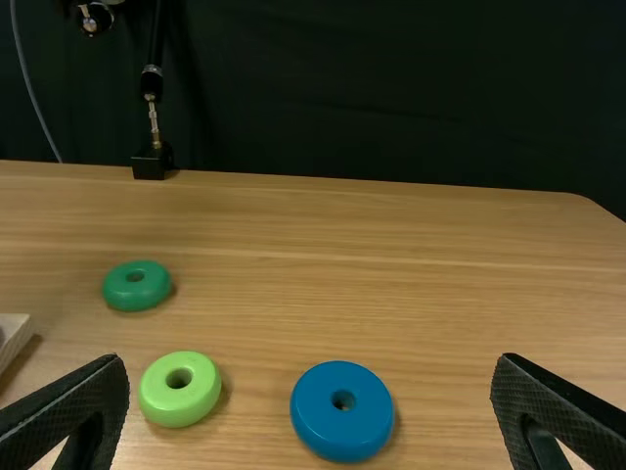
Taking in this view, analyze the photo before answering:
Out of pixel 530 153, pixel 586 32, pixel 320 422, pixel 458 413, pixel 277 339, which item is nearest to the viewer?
pixel 320 422

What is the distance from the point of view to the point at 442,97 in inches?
25.06

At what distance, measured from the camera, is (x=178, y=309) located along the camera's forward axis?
0.34 meters

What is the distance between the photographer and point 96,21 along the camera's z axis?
1.540 ft

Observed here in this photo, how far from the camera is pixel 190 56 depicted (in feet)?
2.08

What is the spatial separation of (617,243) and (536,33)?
34.0cm

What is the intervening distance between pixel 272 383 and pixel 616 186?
749mm

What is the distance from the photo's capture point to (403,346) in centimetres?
31.5

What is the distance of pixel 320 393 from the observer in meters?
0.25

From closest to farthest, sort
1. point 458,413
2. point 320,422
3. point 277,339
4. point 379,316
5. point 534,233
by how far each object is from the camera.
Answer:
point 320,422 < point 458,413 < point 277,339 < point 379,316 < point 534,233

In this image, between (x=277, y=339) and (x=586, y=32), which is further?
(x=586, y=32)

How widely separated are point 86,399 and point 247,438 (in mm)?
186

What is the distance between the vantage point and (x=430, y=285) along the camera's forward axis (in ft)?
1.28

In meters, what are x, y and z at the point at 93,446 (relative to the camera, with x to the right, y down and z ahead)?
(-0.047, 0.046, 0.082)

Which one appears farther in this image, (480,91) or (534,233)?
(480,91)

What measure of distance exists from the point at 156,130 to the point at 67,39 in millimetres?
215

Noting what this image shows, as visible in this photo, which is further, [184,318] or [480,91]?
[480,91]

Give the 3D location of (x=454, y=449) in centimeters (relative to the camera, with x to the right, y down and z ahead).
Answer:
(9.4, 13.7, 24.1)

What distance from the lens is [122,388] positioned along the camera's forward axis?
9.4 cm

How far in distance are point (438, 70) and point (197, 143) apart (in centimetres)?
44.0

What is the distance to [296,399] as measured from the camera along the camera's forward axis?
0.798ft

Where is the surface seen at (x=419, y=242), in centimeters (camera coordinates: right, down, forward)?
(13.7, 0.7, 46.4)

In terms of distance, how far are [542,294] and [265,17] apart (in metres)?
0.55
